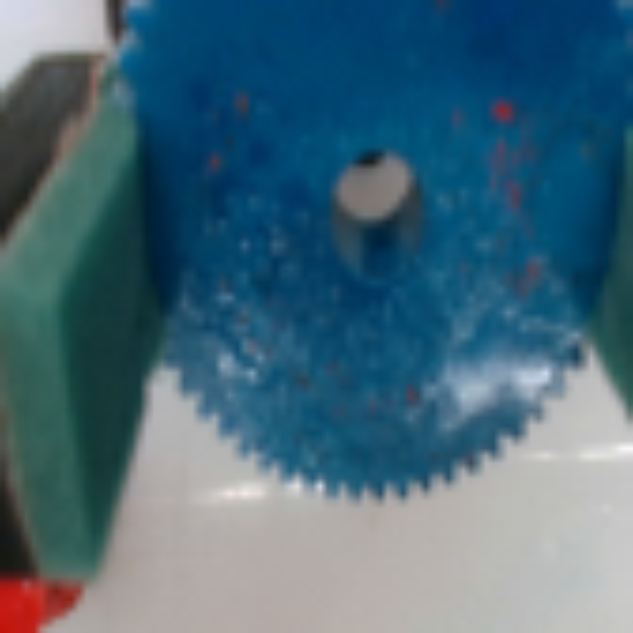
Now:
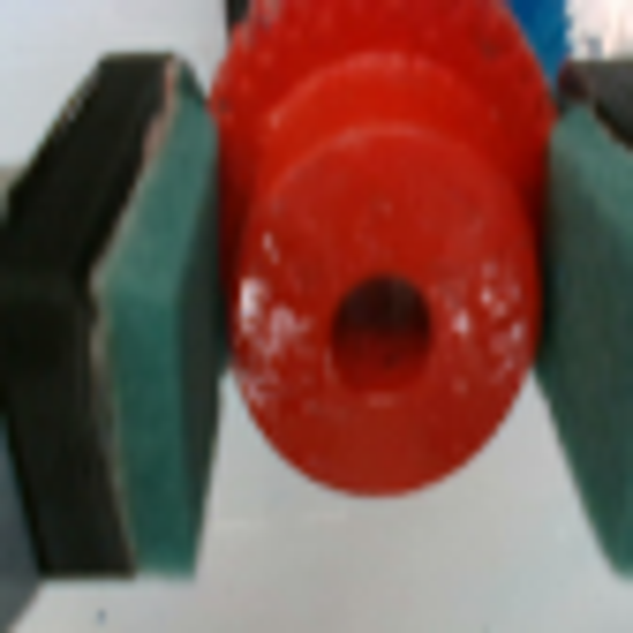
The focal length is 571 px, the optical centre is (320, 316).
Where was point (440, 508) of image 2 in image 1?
[435, 524]
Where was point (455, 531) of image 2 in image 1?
[450, 547]
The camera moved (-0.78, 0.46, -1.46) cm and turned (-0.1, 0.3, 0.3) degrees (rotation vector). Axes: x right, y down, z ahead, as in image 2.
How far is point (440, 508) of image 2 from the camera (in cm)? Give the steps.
Match in image 1: (435, 524)
Lens distortion: too large to triangulate
Depth ≈ 37.4 cm
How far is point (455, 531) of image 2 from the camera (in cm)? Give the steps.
Match in image 1: (450, 547)
Lens distortion: too large to triangulate
Depth ≈ 37.8 cm
